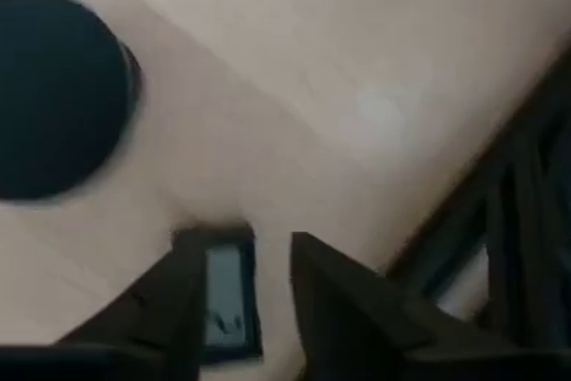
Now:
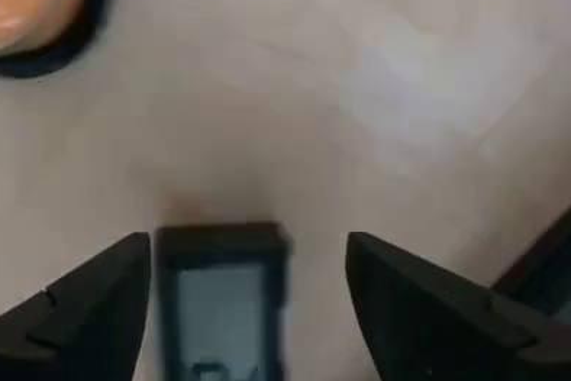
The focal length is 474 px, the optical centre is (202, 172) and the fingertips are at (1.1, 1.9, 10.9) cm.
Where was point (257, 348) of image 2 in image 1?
[240, 304]
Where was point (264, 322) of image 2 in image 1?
[243, 287]
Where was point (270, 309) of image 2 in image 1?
[246, 278]
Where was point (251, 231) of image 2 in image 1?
[229, 226]
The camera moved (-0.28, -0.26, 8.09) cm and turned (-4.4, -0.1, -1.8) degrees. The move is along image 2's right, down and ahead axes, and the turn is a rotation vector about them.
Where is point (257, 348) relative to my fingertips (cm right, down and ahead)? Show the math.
In image 1: (240, 304)
Lens distortion: small
With the camera's turn undone = (240, 304) rotated by (4.4, 0.1, 1.8) degrees = (237, 267)
Parallax in y = 267 - 348 = -81 px
Pixels from centre = 267 - 172 = 95 px
Depth = (focal length * move down - pixels from centre * move ahead) / parallax = (474 * (-0.26) - 95 * 8.09) / (-81) = (-123.24 - 768.55) / (-81) = -891.79 / (-81) = 11.0 cm
Right of the camera = (x - centre x) * depth / focal length = (257 - 202) * 11.0 / 474 = 1.3 cm
Down from the camera = (y - centre y) * depth / focal length = (348 - 172) * 11.0 / 474 = 4.1 cm
Offset = (right, down, depth) - fingertips = (1.3, 4.1, 11.0) - (1.1, 1.9, 10.9) = (0.2, 2.2, 0.1) cm
If I closed now, would that point be between the fingertips? no
